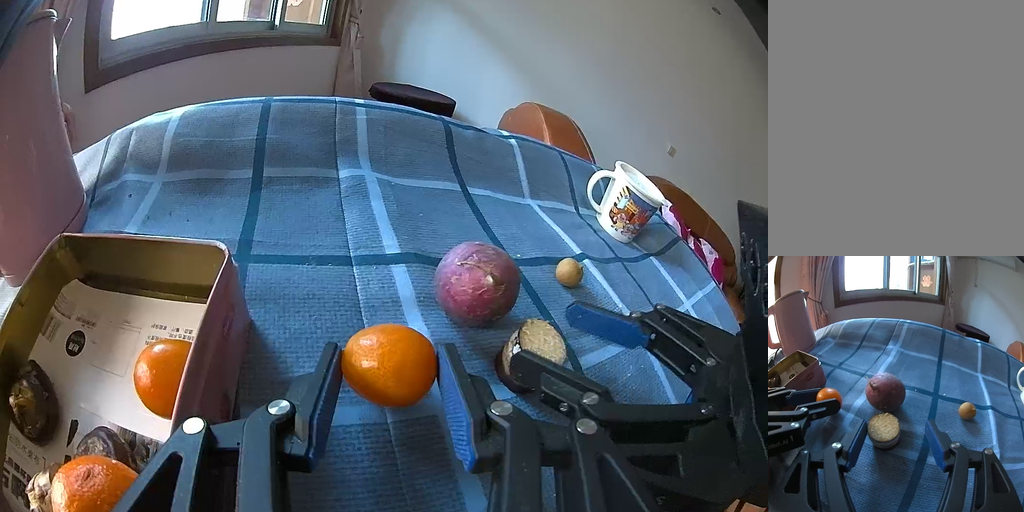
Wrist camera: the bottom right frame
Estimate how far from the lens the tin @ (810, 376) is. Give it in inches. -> Estimated at 6.7 inches.
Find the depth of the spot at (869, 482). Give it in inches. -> It's about 3.6 inches away.
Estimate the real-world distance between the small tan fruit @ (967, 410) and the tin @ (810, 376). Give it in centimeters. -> Straight line: 25.0 centimeters.
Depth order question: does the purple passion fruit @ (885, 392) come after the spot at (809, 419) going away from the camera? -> Yep.
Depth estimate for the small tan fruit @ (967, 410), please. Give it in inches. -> The small tan fruit @ (967, 410) sits about 5.6 inches away.
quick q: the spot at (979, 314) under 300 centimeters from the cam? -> Yep.
